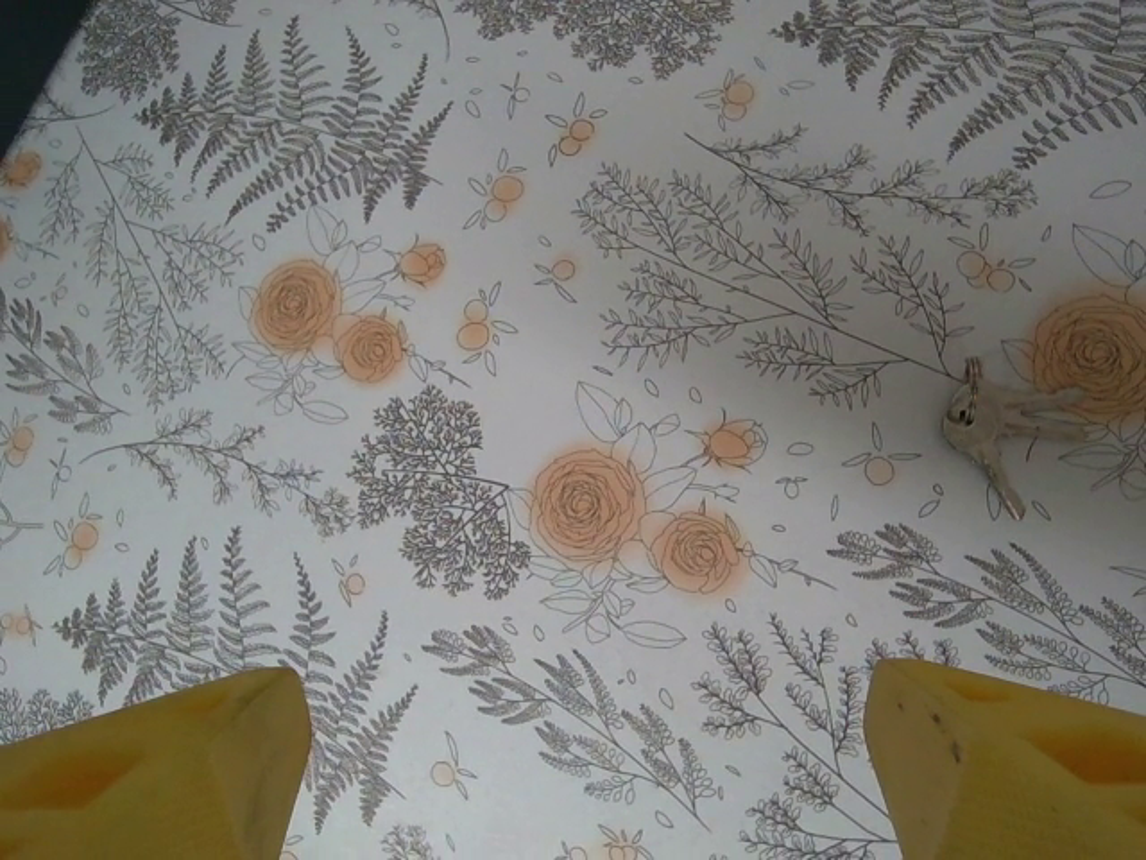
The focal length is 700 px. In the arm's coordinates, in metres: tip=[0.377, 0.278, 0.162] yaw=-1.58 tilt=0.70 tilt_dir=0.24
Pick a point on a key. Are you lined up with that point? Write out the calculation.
Key: at (989, 412)
Spot straight below the gripper: (672, 636)
Gap right in the picture ≈ 0.105 m
Gap up in the picture ≈ 0.068 m
Picture right, in the arm's axes = (cos(yaw), sin(yaw)) = (cos(-1.58), sin(-1.58)) = (-0.009, -1.000)
Picture up, in the arm's axes = (-sin(yaw), cos(yaw)) = (1.000, -0.009)
Move = gap right × picture right + gap up × picture up = 0.105 × (-0.009, -1.000) + 0.068 × (1.000, -0.009) = (0.067, -0.106) m
Target = tip + move = (0.377, 0.278) + (0.067, -0.106) = (0.444, 0.172) m
Length of the move = √(0.067² + (-0.106)²) = 0.125 m
Lined up (within 0.02 m)? 0.125 ≥ 0.02, so no
